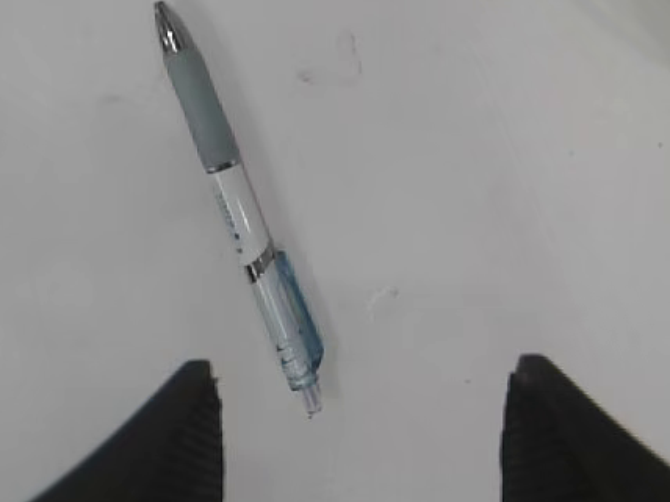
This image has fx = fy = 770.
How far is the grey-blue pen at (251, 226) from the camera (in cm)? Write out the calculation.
True size ≈ 14.9 cm
Edges: (164, 1), (320, 404)
Size in the image = √((320 - 164)² + (404 - 1)²) = 432 px
Distance = focal length × true size / size in the image = 770 × 14.9 / 432 = 26.6 cm
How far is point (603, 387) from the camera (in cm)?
28.8
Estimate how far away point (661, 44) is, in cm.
26.1
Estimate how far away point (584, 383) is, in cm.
28.8
